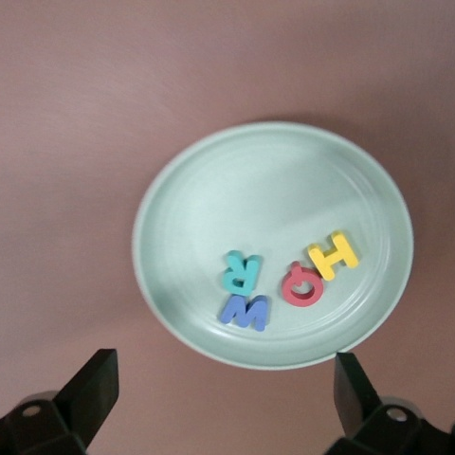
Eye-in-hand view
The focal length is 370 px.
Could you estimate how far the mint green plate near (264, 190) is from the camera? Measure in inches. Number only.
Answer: 10.5
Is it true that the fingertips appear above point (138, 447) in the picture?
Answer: yes
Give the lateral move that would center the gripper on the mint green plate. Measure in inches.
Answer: 0.8 to the right
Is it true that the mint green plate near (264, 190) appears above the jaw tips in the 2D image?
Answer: yes
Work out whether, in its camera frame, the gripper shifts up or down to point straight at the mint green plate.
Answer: up
